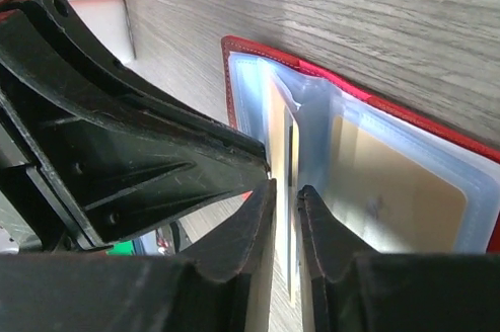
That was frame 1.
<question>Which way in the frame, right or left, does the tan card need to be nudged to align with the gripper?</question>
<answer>left</answer>
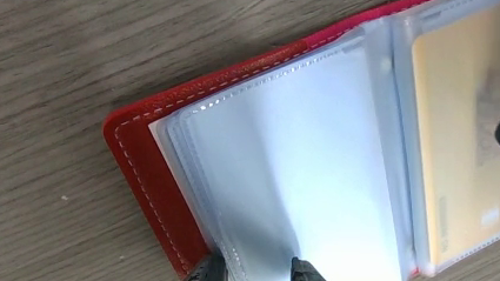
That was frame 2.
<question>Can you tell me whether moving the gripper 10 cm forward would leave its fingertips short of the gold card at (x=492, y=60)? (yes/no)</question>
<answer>No.</answer>
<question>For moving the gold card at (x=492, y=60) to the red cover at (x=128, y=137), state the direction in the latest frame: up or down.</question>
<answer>down</answer>
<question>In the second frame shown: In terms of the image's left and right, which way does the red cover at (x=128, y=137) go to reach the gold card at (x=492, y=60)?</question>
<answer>right</answer>
